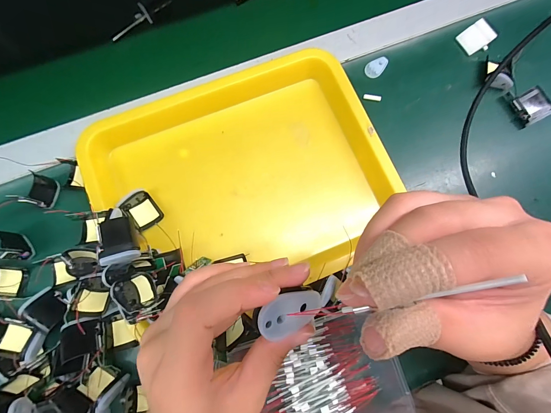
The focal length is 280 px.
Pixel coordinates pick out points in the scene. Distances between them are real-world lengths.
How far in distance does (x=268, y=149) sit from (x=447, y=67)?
0.27 metres

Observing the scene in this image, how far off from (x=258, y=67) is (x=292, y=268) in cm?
30.8

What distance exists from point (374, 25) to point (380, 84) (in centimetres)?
9.1

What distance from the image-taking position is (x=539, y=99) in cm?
36.0

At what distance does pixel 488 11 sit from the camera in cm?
38.8

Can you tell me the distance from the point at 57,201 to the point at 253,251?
24.2cm

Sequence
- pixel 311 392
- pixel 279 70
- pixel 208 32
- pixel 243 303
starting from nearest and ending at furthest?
pixel 243 303, pixel 311 392, pixel 279 70, pixel 208 32

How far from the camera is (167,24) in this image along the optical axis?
40.2 cm

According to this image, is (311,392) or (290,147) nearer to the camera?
(311,392)

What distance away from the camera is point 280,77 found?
1.196ft

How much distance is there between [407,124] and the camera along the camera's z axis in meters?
0.38

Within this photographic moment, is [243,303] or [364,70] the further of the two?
[364,70]

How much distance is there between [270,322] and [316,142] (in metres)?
0.27

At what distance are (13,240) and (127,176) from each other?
0.461 ft

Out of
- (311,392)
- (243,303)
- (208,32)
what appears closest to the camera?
(243,303)

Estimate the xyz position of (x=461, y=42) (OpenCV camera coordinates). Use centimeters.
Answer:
(25.7, -22.6, 39.4)

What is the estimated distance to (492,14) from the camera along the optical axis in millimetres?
385

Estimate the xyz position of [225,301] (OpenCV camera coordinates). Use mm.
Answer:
(-21, 40, 120)

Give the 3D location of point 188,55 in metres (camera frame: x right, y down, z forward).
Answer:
(-0.132, -0.229, 0.433)

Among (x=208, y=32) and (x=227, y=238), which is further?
(x=208, y=32)

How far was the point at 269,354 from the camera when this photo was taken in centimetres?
14.5

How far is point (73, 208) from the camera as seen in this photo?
0.35 m

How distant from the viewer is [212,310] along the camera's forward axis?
117mm
